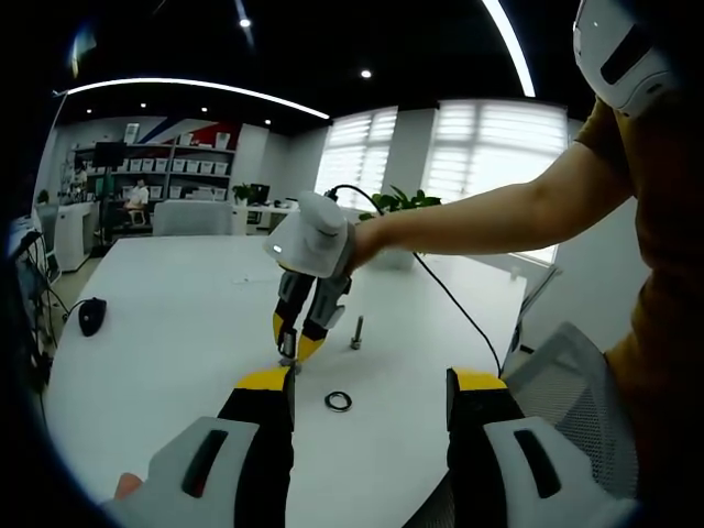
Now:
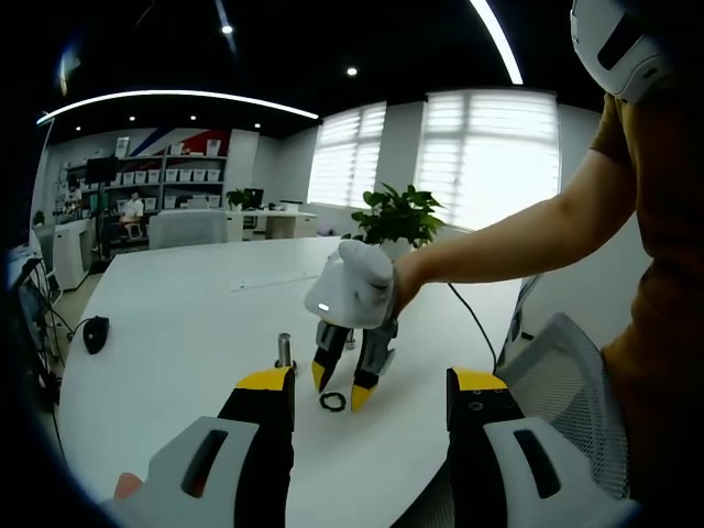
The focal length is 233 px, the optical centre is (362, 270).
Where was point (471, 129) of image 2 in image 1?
[481, 139]
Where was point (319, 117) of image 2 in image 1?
[330, 117]
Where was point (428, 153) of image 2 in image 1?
[437, 160]
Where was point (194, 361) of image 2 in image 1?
[192, 351]
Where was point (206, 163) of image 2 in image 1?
[214, 155]
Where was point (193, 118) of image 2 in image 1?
[204, 109]
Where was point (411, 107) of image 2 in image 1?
[423, 113]
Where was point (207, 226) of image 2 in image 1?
[211, 217]
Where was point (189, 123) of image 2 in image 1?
[200, 115]
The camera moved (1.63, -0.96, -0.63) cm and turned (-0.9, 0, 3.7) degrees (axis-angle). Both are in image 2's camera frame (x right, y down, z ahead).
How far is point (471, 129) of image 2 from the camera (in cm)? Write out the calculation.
Same point in image 1: (481, 139)
Lens distortion: too large to triangulate
Depth ≈ 190.6 cm
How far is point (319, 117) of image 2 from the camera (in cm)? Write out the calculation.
Same point in image 1: (330, 117)
Lens distortion: too large to triangulate
Depth ≈ 338.2 cm
